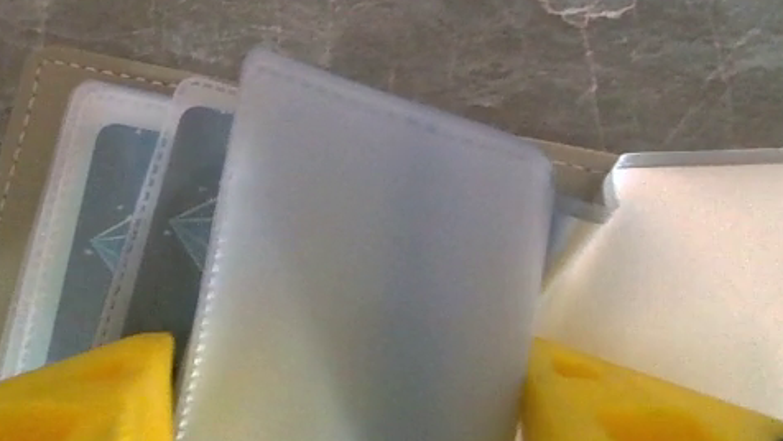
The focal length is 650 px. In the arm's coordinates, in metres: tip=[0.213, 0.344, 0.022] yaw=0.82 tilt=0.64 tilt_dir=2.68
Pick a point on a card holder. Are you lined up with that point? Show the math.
Card holder: at (357, 354)
Where the gripper would land, going straight down: (339, 369)
Offset right in the image: about 0.003 m
Offset up in the image: about 0.003 m
Image right, in the arm's axes = (cos(yaw), sin(yaw)) = (cos(0.82), sin(0.82)) = (0.682, 0.731)
Image up, in the arm's axes = (-sin(yaw), cos(yaw)) = (-0.731, 0.682)
Move = offset right * image right + offset up * image up = 0.003 * (0.682, 0.731) + 0.003 * (-0.731, 0.682) = (0.000, 0.004) m
Goal = tip + move = (0.213, 0.344) + (0.000, 0.004) = (0.213, 0.348) m
Distance to move = sqrt(0.000^2 + 0.004^2) = 0.004 m
Lined up (within 0.02 m)? 0.004 < 0.02, so yes
